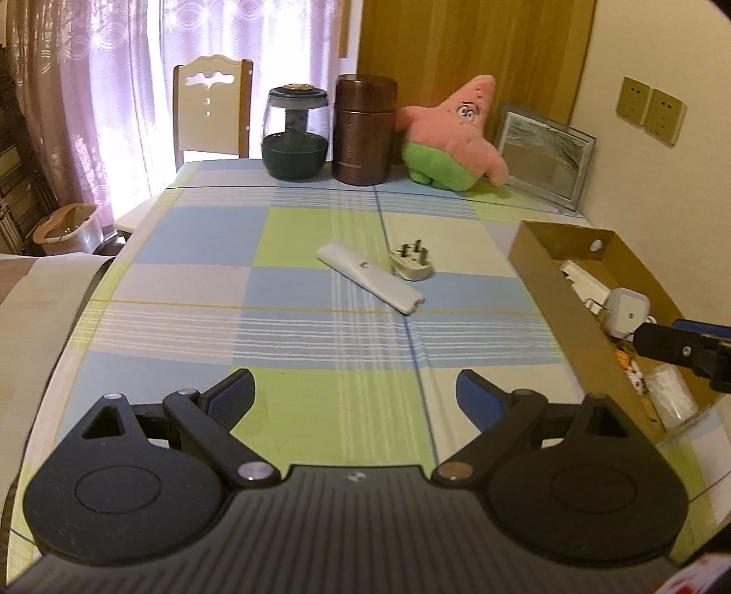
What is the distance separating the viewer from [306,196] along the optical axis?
0.554m

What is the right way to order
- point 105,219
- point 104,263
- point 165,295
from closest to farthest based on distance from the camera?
point 165,295
point 104,263
point 105,219

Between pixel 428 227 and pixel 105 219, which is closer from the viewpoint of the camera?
pixel 428 227

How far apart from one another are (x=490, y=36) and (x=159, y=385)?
0.782 metres

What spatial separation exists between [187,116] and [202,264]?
42.93 inches

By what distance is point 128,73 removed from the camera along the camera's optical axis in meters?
1.056

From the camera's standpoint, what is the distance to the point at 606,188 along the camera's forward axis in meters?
0.541

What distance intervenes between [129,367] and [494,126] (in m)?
0.761

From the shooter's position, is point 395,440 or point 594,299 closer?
point 395,440

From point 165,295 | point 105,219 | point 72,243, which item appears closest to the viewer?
point 165,295

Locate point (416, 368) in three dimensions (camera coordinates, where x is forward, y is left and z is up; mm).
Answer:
(324, -60, -77)

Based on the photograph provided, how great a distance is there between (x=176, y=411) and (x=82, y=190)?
209.3 cm

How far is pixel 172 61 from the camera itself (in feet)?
3.544

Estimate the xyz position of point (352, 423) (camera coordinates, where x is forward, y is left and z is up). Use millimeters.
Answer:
(276, 2, -113)

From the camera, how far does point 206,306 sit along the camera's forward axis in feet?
1.167

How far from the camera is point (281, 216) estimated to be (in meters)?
0.502

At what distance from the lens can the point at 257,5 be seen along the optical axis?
1.009m

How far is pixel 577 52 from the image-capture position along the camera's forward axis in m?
0.497

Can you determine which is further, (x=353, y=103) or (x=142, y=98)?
(x=142, y=98)

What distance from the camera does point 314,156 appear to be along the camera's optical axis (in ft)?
1.893

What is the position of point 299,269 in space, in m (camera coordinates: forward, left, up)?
(0.416, 0.068, 0.026)

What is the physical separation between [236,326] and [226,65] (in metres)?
1.107

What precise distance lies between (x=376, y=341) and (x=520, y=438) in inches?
10.84
